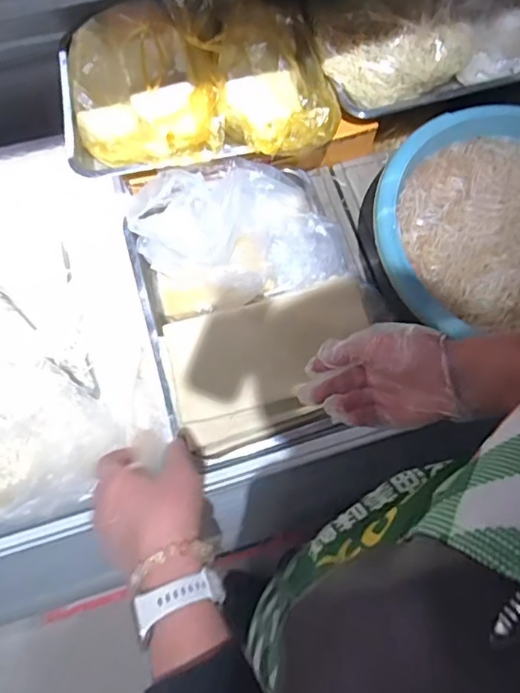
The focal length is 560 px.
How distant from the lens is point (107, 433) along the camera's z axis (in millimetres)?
786

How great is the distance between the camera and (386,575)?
222 millimetres

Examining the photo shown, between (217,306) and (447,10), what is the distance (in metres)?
0.51

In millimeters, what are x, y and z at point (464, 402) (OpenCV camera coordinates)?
(152, 37, 426)

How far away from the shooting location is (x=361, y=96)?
0.77m

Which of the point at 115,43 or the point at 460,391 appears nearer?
the point at 460,391

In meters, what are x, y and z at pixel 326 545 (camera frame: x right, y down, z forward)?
(0.057, 0.162, 0.508)

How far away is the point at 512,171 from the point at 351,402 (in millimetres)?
481

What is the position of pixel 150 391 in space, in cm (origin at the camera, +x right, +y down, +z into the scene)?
(-16.5, 5.9, 87.0)

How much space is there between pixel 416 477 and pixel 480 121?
50.5 centimetres

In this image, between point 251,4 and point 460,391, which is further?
point 251,4

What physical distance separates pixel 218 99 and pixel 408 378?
0.50 meters

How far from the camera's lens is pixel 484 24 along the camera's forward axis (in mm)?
751

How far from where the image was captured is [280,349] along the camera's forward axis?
0.73 metres

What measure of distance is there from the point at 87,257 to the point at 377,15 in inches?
22.92

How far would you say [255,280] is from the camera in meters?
0.71

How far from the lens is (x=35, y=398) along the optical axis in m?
0.78

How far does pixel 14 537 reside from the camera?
64.2cm

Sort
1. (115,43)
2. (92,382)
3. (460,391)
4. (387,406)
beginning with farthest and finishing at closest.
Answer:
(92,382) → (115,43) → (387,406) → (460,391)

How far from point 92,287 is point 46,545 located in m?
0.40

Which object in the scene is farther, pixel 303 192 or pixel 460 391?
pixel 303 192

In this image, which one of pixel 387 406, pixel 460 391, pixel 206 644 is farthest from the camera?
pixel 387 406

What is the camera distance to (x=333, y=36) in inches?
29.79
